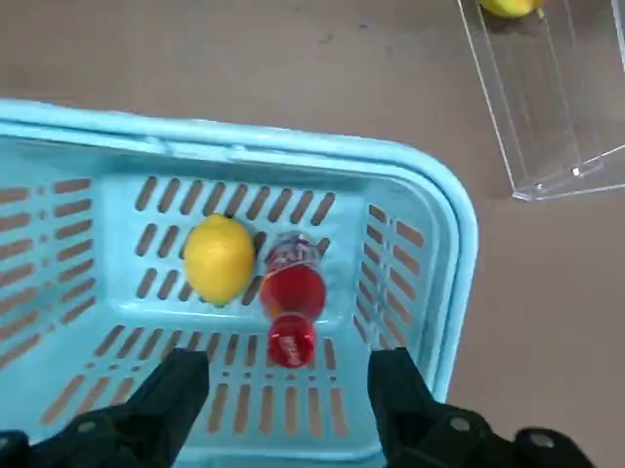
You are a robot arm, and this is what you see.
Question: Need to know if point [167, 161] is further from the camera than point [27, 424]. Return a boolean.
Answer: True

Question: the depth at point [451, 388]? Reply in plain English.
Answer: Around 450 millimetres.

Question: Which one is more in the foreground, point [58, 138] or point [465, 125]? Reply in plain English.
Answer: Point [58, 138] is closer.

Question: Tell me how far into the scene point [296, 53] sits, measured from the camera. Reply in plain English.
Answer: 347 millimetres.

Question: Distance of point [122, 344] from the lens? Reply in plain English.
Answer: Somewhere near 352 millimetres.

